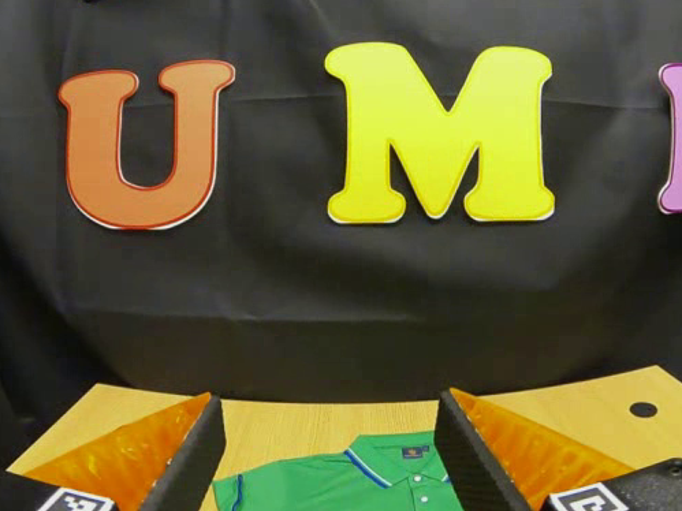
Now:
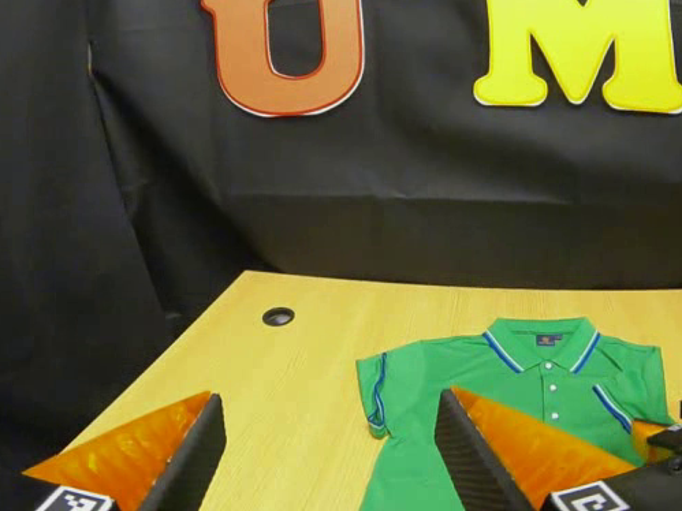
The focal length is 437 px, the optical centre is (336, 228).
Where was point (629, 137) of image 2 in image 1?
[491, 247]
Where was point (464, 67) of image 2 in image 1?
[319, 182]
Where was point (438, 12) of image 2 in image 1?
[296, 121]
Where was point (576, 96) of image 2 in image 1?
[435, 210]
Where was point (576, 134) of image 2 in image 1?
[434, 249]
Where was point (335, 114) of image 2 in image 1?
[183, 229]
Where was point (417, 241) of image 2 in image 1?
[268, 361]
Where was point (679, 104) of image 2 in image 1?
[546, 210]
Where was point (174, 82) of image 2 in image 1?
[24, 179]
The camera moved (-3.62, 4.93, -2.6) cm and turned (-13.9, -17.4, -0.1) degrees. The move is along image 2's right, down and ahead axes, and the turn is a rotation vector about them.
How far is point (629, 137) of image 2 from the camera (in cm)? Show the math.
In image 1: (491, 247)
Lens distortion: too large to triangulate
Depth ≈ 54.4 cm
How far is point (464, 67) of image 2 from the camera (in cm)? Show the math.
In image 1: (319, 182)
Lens distortion: too large to triangulate
Depth ≈ 60.0 cm
